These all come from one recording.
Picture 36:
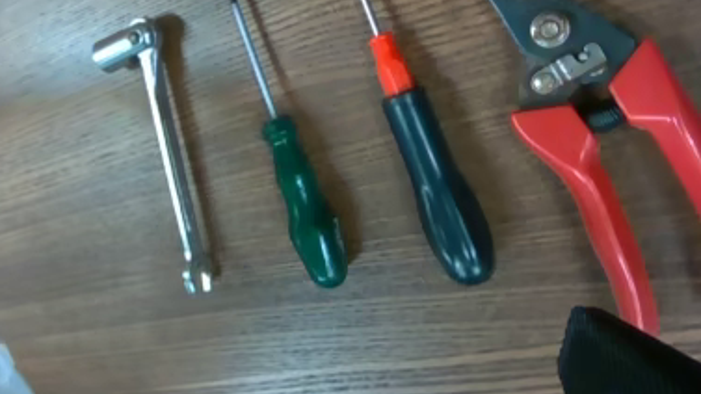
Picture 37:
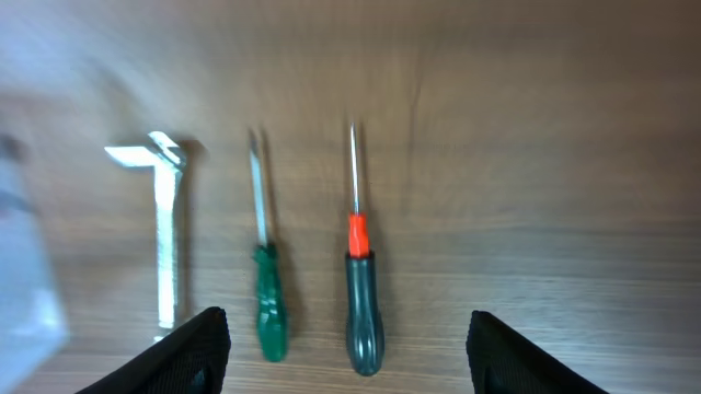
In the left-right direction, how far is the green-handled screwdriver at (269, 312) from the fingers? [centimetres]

left: 4.6 cm

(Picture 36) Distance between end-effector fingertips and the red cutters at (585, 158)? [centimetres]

15.0 cm

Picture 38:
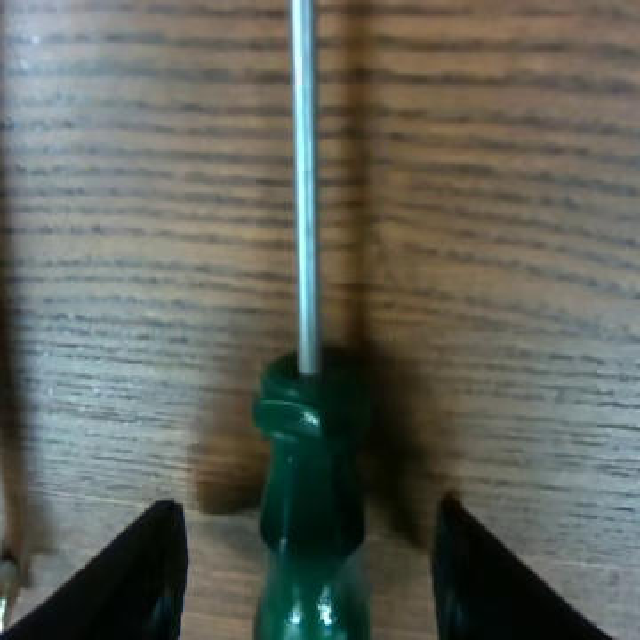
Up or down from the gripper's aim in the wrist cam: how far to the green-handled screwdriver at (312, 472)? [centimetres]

up: 1.9 cm

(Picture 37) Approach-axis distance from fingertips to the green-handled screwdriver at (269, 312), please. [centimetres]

8.6 cm

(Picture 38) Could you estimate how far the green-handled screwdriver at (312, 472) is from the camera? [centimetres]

7.9 cm

